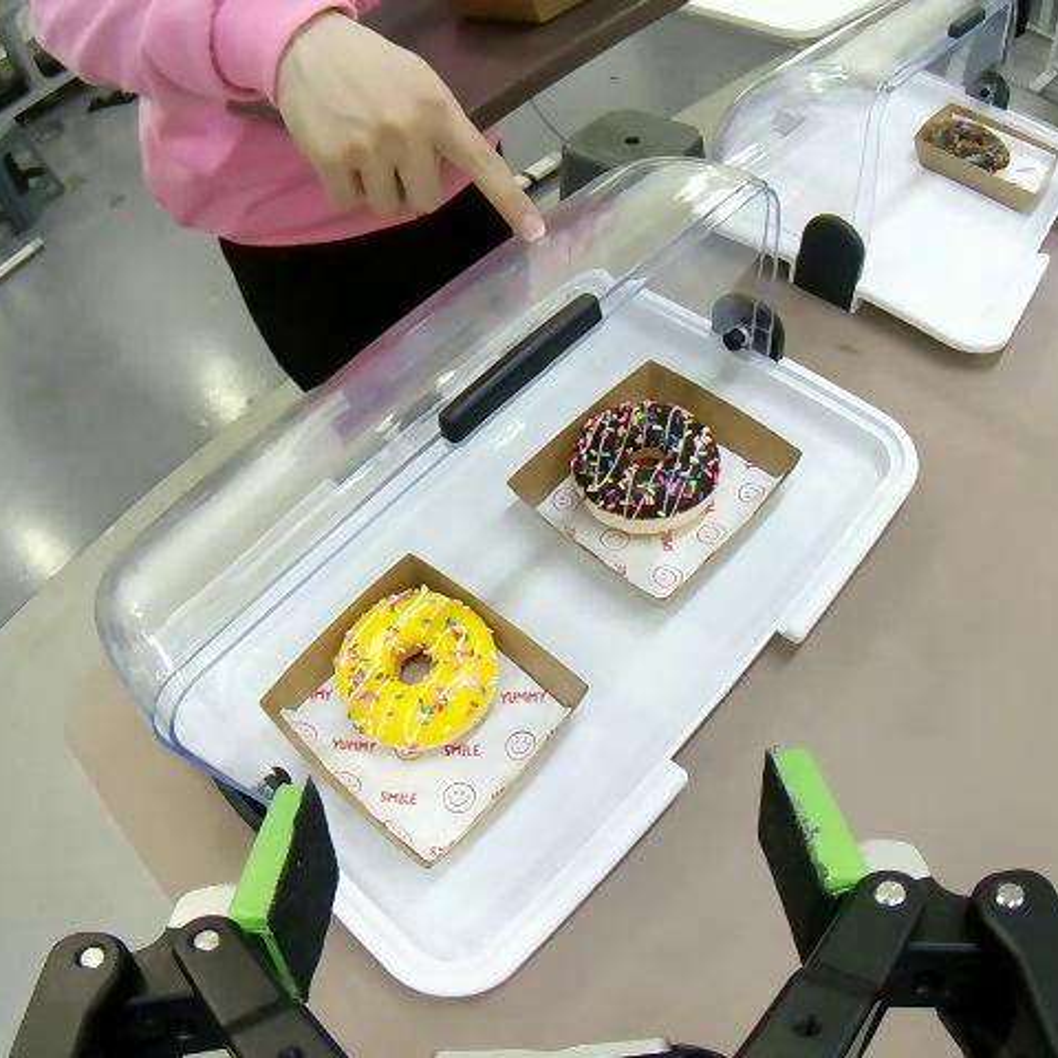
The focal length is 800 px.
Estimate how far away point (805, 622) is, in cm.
43.2
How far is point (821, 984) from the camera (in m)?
0.08
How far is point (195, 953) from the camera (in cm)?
8.6
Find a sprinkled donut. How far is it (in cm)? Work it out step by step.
Location: (642, 457)
Edge pixels: (571, 467), (719, 467)
Span in pixels = 719 − 571 = 148 px
Actual span ≈ 9.2 cm
Depth = focal length × actual span ÷ span in pixels = 800 × 9.2 ÷ 148 = 49.7 cm
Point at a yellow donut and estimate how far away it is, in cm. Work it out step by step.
Location: (426, 715)
Edge pixels: (343, 695), (491, 645)
Span in pixels = √((491 − 343)² + (695 − 645)²) = 156 px
Actual span ≈ 8.8 cm
Depth = focal length × actual span ÷ span in pixels = 800 × 8.8 ÷ 156 = 45.1 cm
